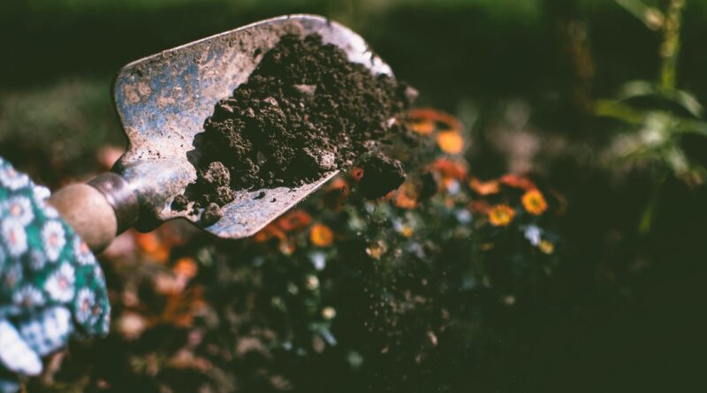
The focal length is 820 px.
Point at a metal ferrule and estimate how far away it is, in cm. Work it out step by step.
Pixel: (118, 198)
Endpoints: (103, 173), (133, 224)
Apparent span = sqrt((133 - 103)^2 + (224 - 173)^2) = 59 px
Actual span ≈ 3.1 cm
Depth = focal length * actual span / apparent span = 820 * 3.1 / 59 = 43.1 cm
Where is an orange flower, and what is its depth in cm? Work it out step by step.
Pixel: (432, 120)
Endpoints: (408, 117), (460, 124)
Apparent span = sqrt((460 - 408)^2 + (124 - 117)^2) = 52 px
Actual span ≈ 3.8 cm
Depth = focal length * actual span / apparent span = 820 * 3.8 / 52 = 59.9 cm
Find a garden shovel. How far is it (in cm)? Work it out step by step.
Pixel: (174, 126)
Endpoints: (79, 232), (323, 18)
Apparent span = sqrt((323 - 79)^2 + (232 - 18)^2) = 325 px
Actual span ≈ 19.4 cm
Depth = focal length * actual span / apparent span = 820 * 19.4 / 325 = 48.9 cm
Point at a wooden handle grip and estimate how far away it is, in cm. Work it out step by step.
Pixel: (87, 214)
Endpoints: (63, 188), (112, 240)
Apparent span = sqrt((112 - 63)^2 + (240 - 188)^2) = 71 px
Actual span ≈ 3.6 cm
Depth = focal length * actual span / apparent span = 820 * 3.6 / 71 = 41.6 cm
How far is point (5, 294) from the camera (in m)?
0.378
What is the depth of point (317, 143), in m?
0.510
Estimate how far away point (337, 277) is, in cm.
54.4
